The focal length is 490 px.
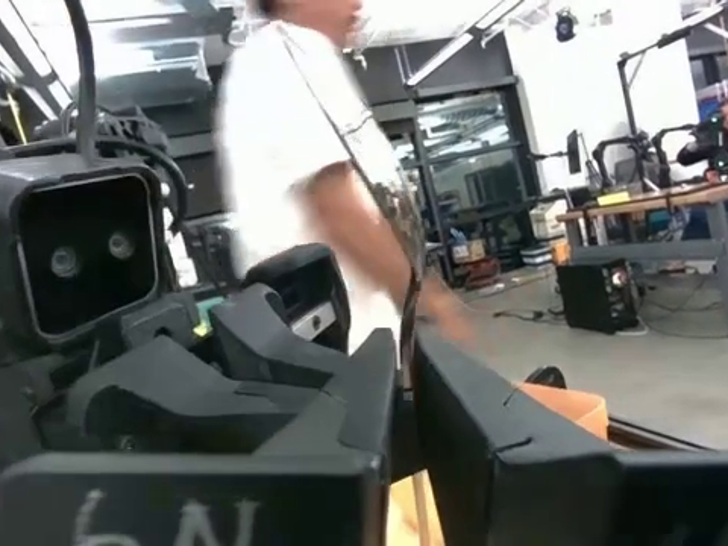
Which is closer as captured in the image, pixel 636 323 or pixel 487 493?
pixel 487 493

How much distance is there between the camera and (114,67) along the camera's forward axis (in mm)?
3979

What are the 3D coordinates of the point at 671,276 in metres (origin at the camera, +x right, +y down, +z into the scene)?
(2.240, 0.027, 3.562)

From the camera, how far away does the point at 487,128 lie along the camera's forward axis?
18.381 feet

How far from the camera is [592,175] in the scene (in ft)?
12.171

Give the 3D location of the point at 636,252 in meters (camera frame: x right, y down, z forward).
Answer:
(1.776, -0.134, 3.191)

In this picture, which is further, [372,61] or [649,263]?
[372,61]

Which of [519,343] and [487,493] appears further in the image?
[519,343]

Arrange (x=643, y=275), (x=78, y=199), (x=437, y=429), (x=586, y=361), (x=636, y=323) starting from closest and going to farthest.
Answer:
(x=437, y=429) → (x=78, y=199) → (x=586, y=361) → (x=636, y=323) → (x=643, y=275)

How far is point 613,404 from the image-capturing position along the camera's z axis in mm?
2383

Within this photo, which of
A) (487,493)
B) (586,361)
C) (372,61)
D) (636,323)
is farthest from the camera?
(372,61)

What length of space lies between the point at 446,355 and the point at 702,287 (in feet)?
13.132

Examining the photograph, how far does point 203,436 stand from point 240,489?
89 mm

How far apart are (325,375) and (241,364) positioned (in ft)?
0.093

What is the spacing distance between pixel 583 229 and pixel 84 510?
404.4 cm

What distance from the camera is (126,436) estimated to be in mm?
117

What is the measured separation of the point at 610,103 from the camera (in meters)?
4.725

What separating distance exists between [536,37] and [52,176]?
20.643ft

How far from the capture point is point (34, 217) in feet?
0.428

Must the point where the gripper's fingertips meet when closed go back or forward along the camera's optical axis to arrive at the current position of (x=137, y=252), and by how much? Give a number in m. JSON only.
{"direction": "forward", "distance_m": 0.050}

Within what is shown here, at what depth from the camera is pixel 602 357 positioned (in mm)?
2984

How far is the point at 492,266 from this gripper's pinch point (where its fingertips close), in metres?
5.701

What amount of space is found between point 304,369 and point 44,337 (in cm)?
7.3

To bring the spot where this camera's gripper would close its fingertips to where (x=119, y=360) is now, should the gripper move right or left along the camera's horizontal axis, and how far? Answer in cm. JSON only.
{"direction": "left", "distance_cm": 7.2}

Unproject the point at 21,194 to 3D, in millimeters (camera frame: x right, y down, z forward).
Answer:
(-90, -21, 128)

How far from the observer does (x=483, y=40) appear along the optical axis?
5608 mm

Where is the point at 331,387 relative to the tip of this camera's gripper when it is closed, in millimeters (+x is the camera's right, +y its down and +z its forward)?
(-16, 0, -35)
